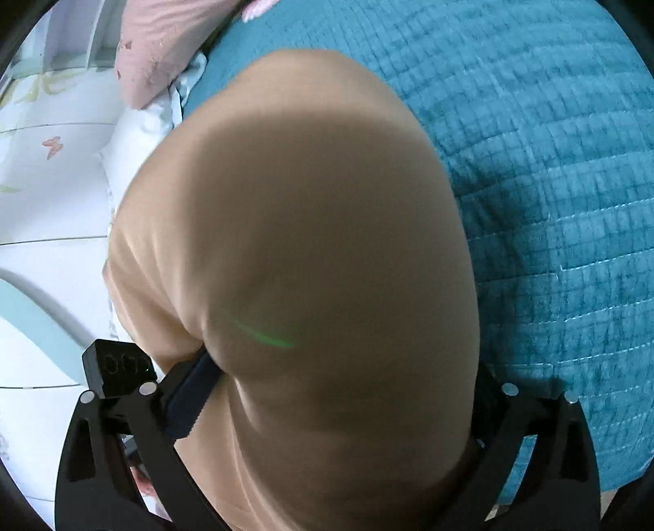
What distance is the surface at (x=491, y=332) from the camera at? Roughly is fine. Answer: 3in
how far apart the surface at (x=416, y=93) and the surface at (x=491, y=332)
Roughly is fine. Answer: 4in
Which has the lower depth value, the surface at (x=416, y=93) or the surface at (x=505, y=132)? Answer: the surface at (x=505, y=132)
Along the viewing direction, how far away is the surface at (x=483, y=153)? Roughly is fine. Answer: 3in
